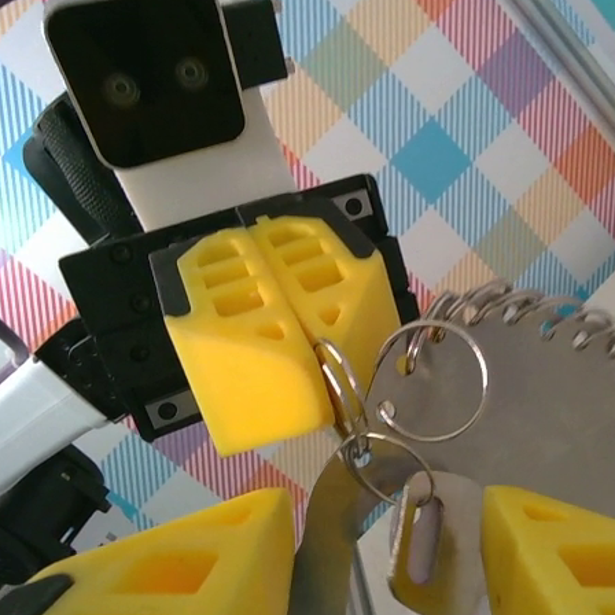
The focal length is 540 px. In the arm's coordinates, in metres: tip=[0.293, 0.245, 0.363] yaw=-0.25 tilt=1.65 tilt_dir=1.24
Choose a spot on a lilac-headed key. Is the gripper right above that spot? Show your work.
Lilac-headed key: at (418, 540)
Spot straight below the gripper: (417, 542)
Offset right in the picture: about 0.001 m
Offset up in the picture: about 0.001 m
Picture right, in the arm's axes = (cos(yaw), sin(yaw)) = (cos(-0.25), sin(-0.25)) = (0.969, -0.247)
Picture up, in the arm's axes = (-sin(yaw), cos(yaw)) = (0.247, 0.969)
Move = offset right * picture right + offset up * picture up = 0.001 * (0.969, -0.247) + 0.001 * (0.247, 0.969) = (0.001, 0.001) m
Target = tip + move = (0.293, 0.245) + (0.001, 0.001) = (0.294, 0.246) m
Distance to move = sqrt(0.001^2 + 0.001^2) = 0.001 m
Lined up (within 0.02 m)? 0.001 < 0.02, so yes
